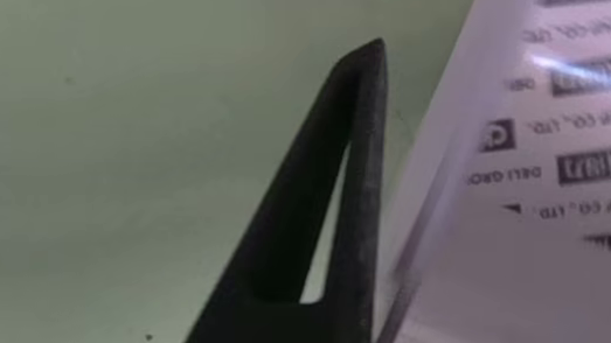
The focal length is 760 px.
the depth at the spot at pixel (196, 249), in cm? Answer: About 19 centimeters from the camera.
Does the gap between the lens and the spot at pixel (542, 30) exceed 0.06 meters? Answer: Yes.
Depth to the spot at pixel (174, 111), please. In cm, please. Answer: It's about 19 centimeters away.
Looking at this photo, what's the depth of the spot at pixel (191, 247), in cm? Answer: I'd say 19 centimeters.
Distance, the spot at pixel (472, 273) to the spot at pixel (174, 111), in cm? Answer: Roughly 11 centimeters in a straight line.
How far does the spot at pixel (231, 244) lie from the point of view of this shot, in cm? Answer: 19 centimeters, roughly.
